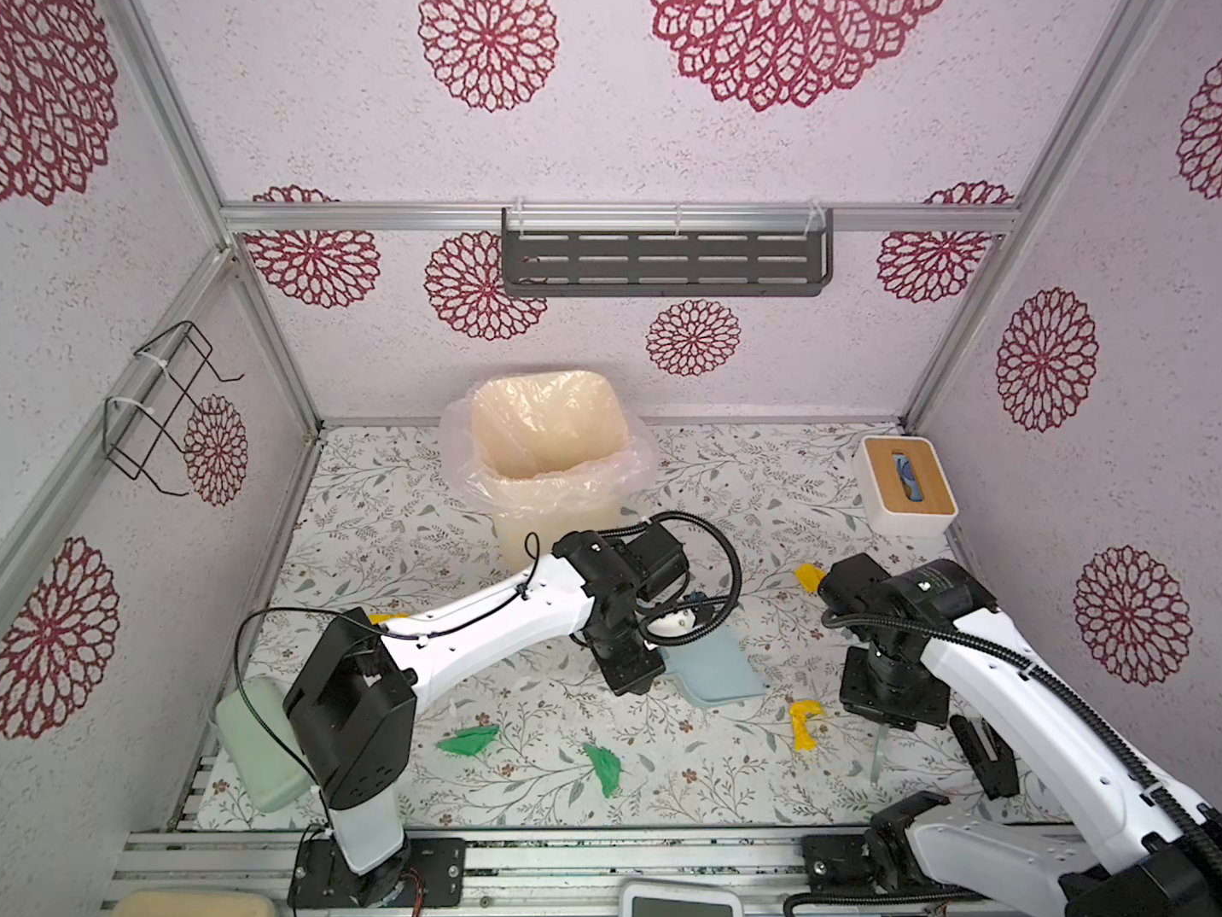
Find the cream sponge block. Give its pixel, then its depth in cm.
(246, 914), 69.9 cm
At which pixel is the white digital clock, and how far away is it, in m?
(650, 908), 0.700 m
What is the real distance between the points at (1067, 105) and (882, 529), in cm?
63.8
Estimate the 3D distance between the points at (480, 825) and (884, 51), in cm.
109.6
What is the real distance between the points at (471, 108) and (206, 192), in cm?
39.4
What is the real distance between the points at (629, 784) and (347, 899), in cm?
35.7
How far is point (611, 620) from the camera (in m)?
0.607
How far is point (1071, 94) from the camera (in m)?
0.831
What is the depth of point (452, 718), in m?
0.876
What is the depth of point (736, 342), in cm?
115.6
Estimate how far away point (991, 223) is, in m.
0.953
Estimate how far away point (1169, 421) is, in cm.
74.2
